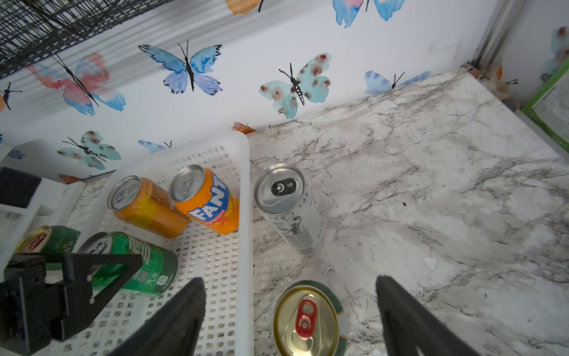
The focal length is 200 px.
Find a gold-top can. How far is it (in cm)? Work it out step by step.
Pixel: (309, 319)
Opposite edges: (273, 318), (346, 318)
Span in the image = 346 - 273 = 73 px
Actual span ≈ 6.1 cm
Distance from the camera = focal length · actual span / span in the image = 200 · 6.1 / 73 = 16.7 cm
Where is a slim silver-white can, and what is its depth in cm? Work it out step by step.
Pixel: (283, 198)
Opposite edges: (268, 221), (313, 198)
Span in the image = √((313 - 268)² + (221 - 198)²) = 51 px
Actual span ≈ 4.9 cm
Distance from the camera = focal length · actual span / span in the image = 200 · 4.9 / 51 = 19.2 cm
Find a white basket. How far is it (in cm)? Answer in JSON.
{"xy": [214, 256], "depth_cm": 32.9}
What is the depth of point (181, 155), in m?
0.34
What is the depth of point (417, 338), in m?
0.07
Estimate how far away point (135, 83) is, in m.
0.39
